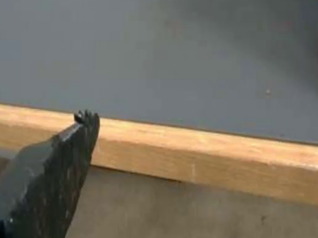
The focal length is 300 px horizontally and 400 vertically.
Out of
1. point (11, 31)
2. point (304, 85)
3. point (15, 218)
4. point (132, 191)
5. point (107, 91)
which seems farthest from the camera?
point (132, 191)

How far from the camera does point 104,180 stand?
135.6 cm

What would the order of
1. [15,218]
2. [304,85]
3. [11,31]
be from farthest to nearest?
[11,31], [304,85], [15,218]

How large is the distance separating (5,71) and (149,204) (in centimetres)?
95.9

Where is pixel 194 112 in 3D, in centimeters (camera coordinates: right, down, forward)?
(2.6, -0.3, 21.2)

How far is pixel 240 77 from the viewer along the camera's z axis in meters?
0.23

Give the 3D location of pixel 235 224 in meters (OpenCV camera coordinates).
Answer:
(0.279, 0.292, 1.062)

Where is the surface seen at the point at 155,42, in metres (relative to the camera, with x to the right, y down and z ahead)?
(-0.002, -0.056, 0.293)

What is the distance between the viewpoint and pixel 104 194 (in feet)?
4.27

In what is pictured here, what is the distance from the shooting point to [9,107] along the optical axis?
26.9 centimetres

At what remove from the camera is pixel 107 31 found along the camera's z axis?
33.0 centimetres

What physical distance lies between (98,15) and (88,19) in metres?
0.01

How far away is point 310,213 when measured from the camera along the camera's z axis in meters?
1.02

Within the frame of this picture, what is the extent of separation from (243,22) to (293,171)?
0.15m

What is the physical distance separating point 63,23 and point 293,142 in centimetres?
28.9

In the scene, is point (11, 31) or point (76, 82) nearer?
point (76, 82)

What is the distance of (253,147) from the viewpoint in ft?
0.60

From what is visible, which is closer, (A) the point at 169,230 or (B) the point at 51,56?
(B) the point at 51,56

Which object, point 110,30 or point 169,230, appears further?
point 169,230

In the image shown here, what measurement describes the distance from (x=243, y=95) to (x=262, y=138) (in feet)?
0.12

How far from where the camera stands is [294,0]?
0.30m

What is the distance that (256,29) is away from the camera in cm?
27.2

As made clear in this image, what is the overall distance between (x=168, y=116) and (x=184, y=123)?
15 mm
